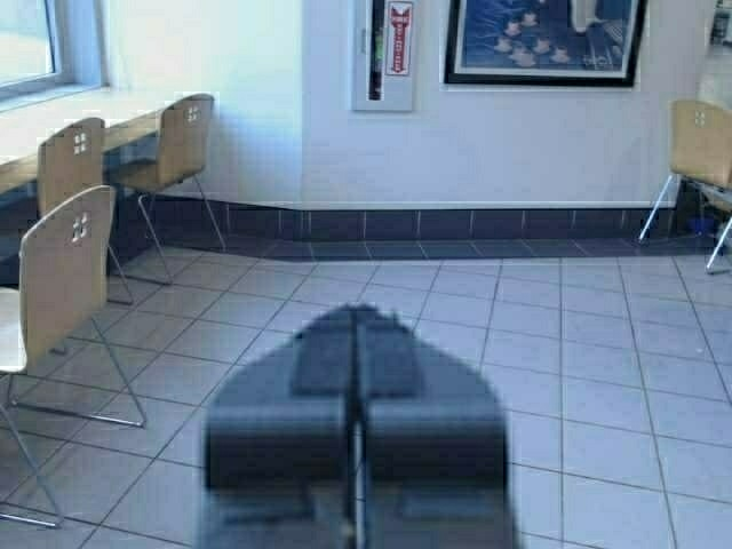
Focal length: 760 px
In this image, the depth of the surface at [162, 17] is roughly three hundred twenty-one centimetres.
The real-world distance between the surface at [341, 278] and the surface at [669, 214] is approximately one hundred sixty-four centimetres.
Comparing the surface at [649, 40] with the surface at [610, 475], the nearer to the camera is the surface at [610, 475].
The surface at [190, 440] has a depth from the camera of two hundred twelve centimetres.
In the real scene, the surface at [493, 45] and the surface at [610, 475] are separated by one hundred ninety-four centimetres, point to point.
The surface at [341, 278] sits three hundred eleven centimetres from the camera.
